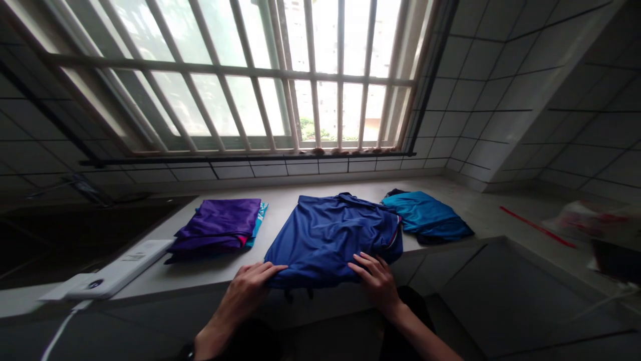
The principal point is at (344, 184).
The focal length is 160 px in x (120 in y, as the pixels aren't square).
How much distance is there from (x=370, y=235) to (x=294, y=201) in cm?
36.2

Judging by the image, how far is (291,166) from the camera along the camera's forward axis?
2.454 feet

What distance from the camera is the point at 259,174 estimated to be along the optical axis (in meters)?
0.734

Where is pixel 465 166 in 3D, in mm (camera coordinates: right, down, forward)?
(641, -129, 836)

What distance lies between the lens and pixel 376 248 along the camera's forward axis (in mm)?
396

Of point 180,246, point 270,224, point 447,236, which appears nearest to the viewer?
point 180,246

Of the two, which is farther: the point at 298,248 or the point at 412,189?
the point at 412,189

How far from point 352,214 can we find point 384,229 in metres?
0.127

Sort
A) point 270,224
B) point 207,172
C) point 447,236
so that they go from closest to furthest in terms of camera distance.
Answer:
1. point 447,236
2. point 270,224
3. point 207,172

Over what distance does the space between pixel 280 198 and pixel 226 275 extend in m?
0.367

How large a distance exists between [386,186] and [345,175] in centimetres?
22.8

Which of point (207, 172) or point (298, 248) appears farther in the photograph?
point (207, 172)

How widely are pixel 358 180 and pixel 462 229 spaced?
1.781 ft

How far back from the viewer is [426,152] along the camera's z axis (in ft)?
2.807

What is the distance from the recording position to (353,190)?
76.5cm

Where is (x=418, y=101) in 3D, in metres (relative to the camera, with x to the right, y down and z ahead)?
(0.316, -0.471, 0.673)

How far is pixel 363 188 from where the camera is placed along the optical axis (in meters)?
0.792

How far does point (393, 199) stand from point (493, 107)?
0.664 metres

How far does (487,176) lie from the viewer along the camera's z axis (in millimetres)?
738

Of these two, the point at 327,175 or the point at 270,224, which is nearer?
the point at 270,224

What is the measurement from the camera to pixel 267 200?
64.9 cm

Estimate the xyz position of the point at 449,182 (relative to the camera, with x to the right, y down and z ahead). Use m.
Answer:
(0.575, -0.019, 0.860)

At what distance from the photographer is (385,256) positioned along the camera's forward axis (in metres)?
0.394
